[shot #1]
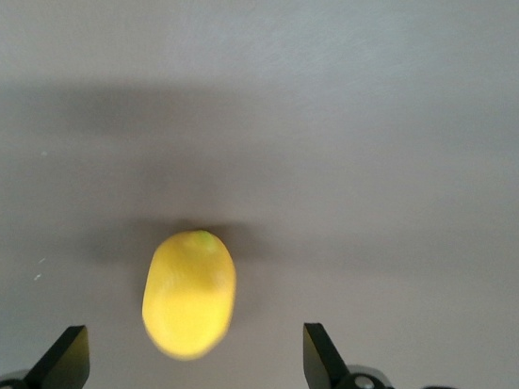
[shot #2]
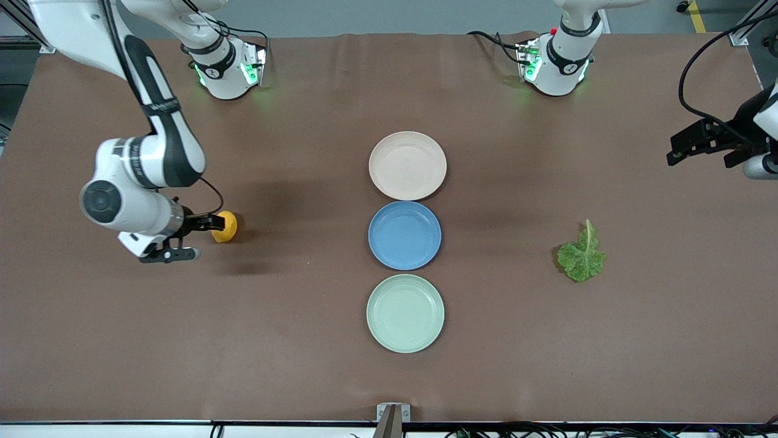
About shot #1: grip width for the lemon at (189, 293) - 5.7 centimeters
